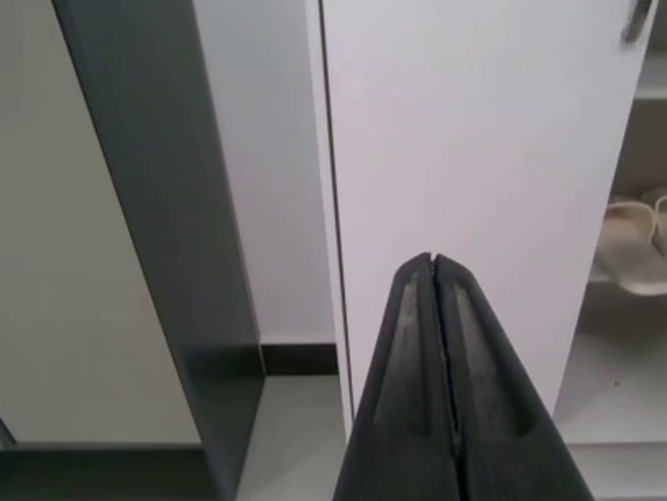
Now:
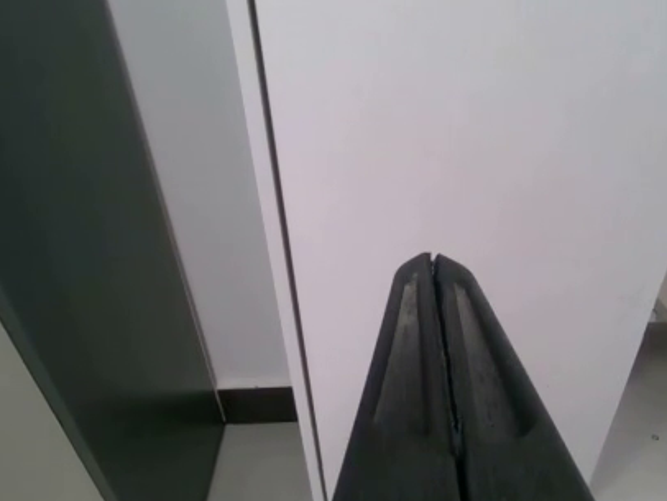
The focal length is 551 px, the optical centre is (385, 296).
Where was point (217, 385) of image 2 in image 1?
[261, 340]
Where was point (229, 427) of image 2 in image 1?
[269, 379]
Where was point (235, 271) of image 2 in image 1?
[281, 245]
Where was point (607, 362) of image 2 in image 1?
[563, 305]
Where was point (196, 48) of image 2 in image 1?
[261, 69]
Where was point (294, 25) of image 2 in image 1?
[350, 69]
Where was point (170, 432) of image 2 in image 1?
[229, 370]
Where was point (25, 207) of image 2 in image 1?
[153, 185]
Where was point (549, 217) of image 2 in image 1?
[516, 196]
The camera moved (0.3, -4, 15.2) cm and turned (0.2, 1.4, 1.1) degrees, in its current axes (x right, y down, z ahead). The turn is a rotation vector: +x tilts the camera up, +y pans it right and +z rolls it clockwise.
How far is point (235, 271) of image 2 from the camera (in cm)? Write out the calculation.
Match in image 1: (281, 245)
Lens distortion: small
With the camera's turn undone = (281, 245) rotated by (-0.2, -1.4, -1.1) degrees = (266, 249)
Disparity in x = 266 − 235 = 31 px
Pixels from centre = 266 − 385 = -119 px
Depth = (focal length × move right − pixels from centre × move ahead) / disparity = (551 × 0.3 − (-119) × 15.2) / 31 = (165.3 − (-1808.8)) / 31 = 1974.1 / 31 = 63.7 cm
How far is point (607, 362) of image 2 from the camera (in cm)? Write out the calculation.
Match in image 1: (563, 305)
Lens distortion: small
With the camera's turn undone = (563, 305) rotated by (-0.2, -1.4, -1.1) degrees = (548, 304)
Disparity in x = 548 − 607 = -59 px
Pixels from centre = 548 − 385 = 163 px
Depth = (focal length × move right − pixels from centre × move ahead) / disparity = (551 × 0.3 − 163 × 15.2) / (-59) = (165.3 − 2477.6) / (-59) = -2312.3 / (-59) = 39.2 cm
